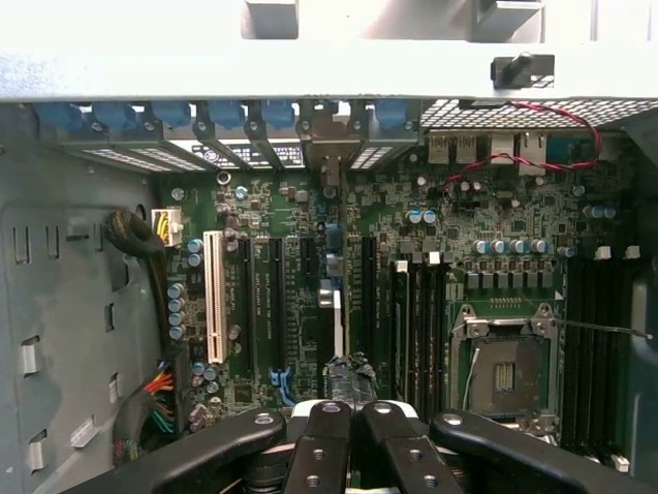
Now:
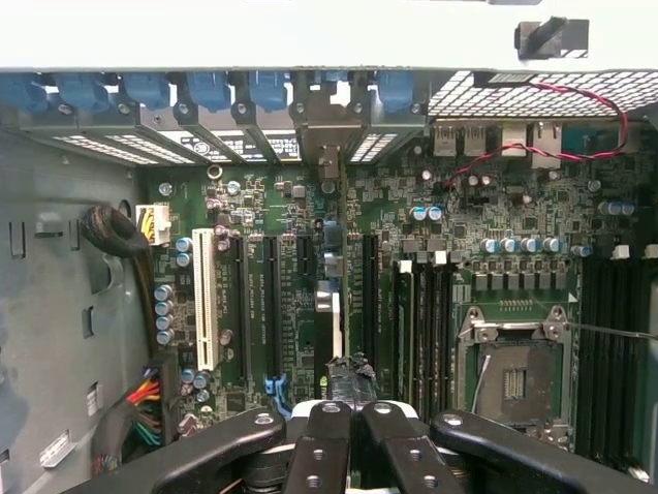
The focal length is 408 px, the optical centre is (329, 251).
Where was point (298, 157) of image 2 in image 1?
[301, 164]
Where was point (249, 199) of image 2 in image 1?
[256, 204]
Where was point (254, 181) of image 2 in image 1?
[260, 186]
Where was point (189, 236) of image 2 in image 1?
[200, 237]
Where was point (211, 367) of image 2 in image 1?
[220, 360]
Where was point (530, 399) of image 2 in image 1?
[519, 391]
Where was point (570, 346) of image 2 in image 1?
[557, 341]
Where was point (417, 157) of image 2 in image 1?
[413, 164]
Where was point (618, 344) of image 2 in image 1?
[601, 339]
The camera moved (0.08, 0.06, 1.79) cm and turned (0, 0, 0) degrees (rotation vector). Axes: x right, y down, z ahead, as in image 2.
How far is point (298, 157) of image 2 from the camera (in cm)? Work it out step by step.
Match in image 1: (301, 164)
Lens distortion: small
With the camera's turn undone = (301, 164) rotated by (0, 0, 0) degrees = (301, 164)
Shift in y = 164 - 157 = 7 px, too small to triangulate
Estimated depth: about 24.4 cm
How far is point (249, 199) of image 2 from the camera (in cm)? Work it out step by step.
Match in image 1: (256, 204)
Lens distortion: small
With the camera's turn undone = (256, 204) rotated by (0, 0, 0) degrees = (256, 204)
Shift in x = 256 - 249 = 7 px, too small to triangulate
Estimated depth: about 25.2 cm
